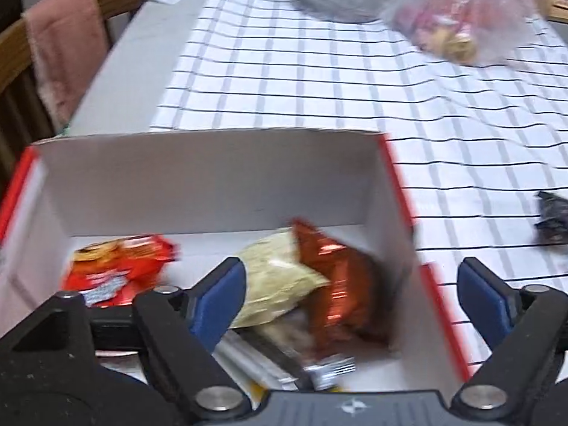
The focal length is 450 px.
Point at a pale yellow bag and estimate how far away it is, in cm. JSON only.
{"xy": [279, 275], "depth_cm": 27.3}
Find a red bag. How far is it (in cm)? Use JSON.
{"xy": [117, 269], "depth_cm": 28.1}
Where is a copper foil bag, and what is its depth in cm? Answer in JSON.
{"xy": [346, 287], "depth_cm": 28.7}
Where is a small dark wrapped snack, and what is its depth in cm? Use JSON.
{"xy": [559, 217], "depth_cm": 40.1}
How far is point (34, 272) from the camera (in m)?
0.26
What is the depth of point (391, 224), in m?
0.32
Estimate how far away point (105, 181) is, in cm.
31.8
